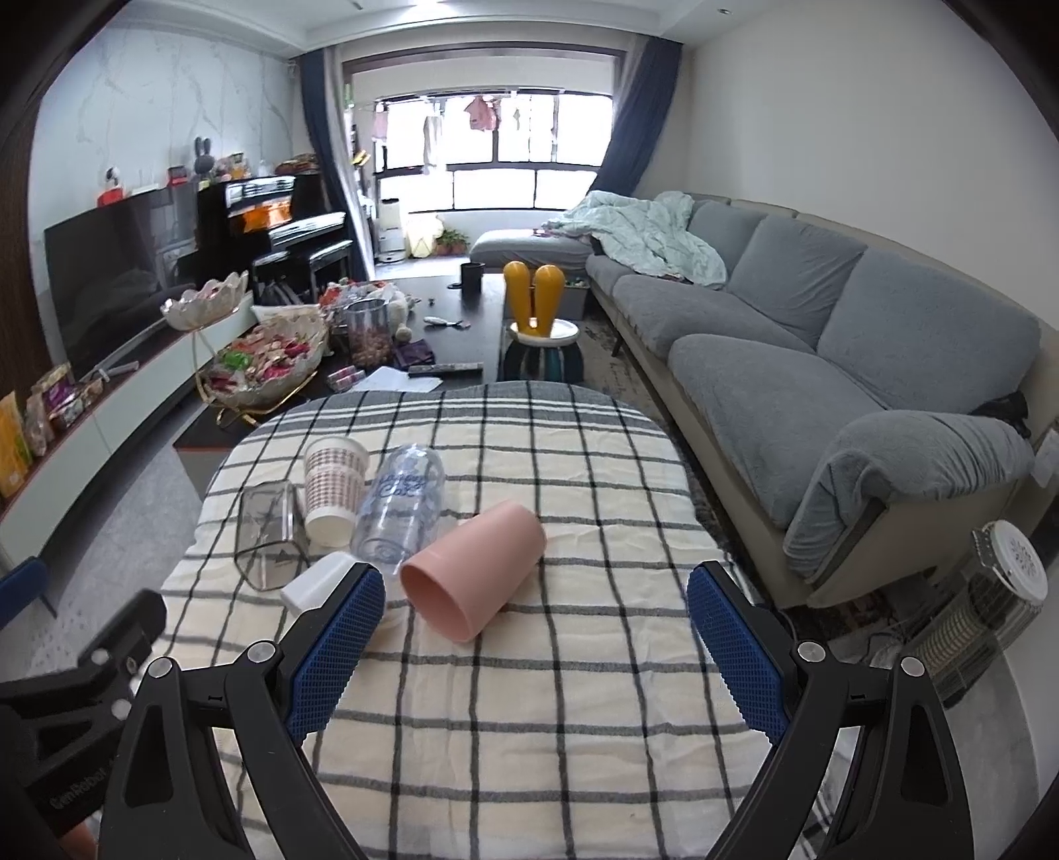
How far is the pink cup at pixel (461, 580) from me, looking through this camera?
26.3 centimeters
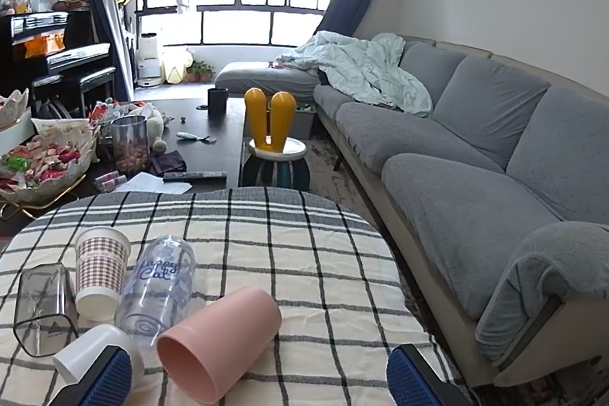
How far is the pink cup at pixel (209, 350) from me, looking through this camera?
26.3 centimeters
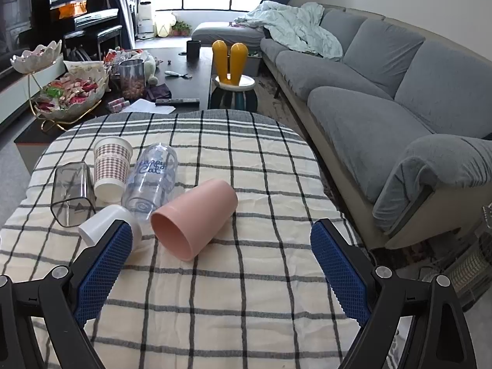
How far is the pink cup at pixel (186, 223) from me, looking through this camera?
26.3 centimeters
